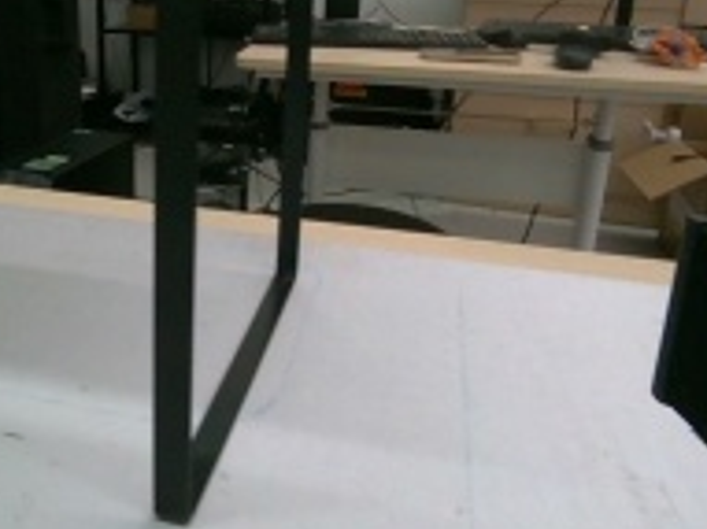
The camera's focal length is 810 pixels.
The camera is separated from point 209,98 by 3.19 m.
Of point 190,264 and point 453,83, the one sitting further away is point 453,83.
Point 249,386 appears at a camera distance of 0.33 m.
